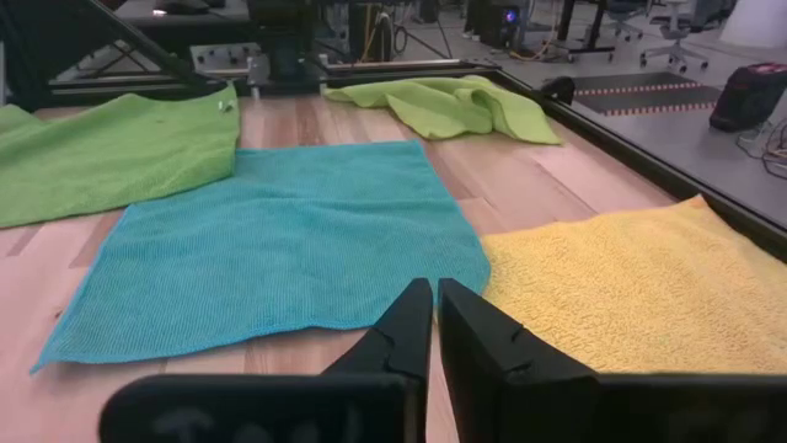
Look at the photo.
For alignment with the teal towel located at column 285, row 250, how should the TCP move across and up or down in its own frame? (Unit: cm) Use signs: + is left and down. (9.8, 7.5)
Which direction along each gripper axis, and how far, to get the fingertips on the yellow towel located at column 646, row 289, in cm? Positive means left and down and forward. (-17.0, 8.9, 15.5)
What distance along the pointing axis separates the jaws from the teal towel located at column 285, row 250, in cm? 19.4
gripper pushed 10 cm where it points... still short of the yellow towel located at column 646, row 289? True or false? True
